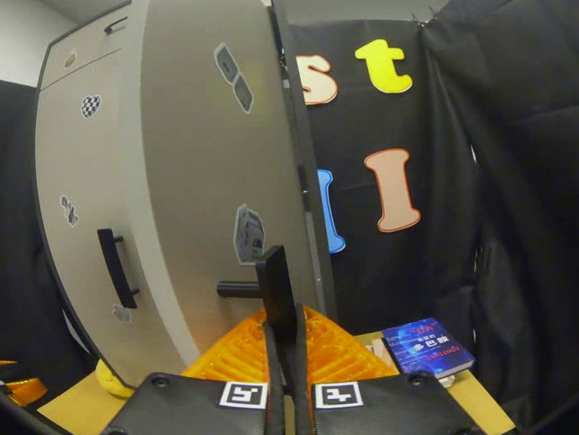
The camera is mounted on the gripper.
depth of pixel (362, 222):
35.0 in
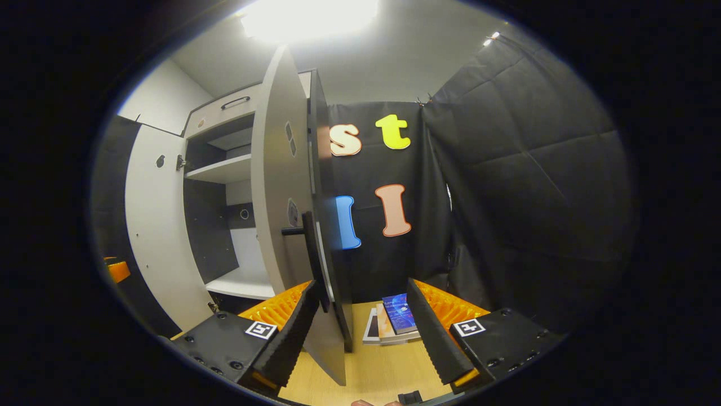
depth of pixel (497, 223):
23.6 in
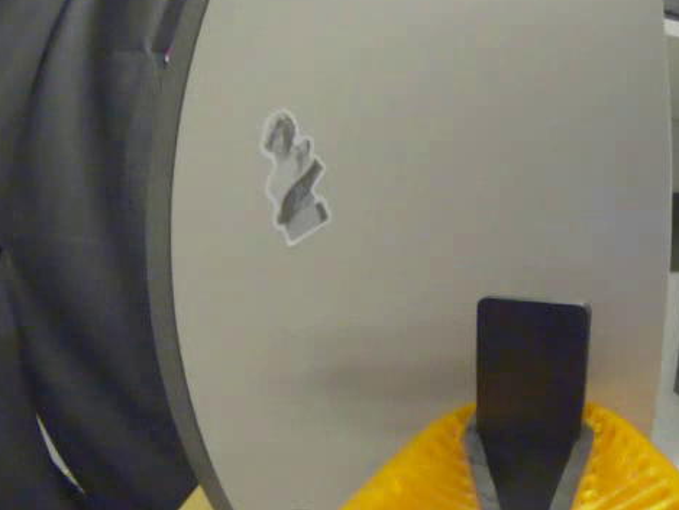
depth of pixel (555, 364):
4.8 in
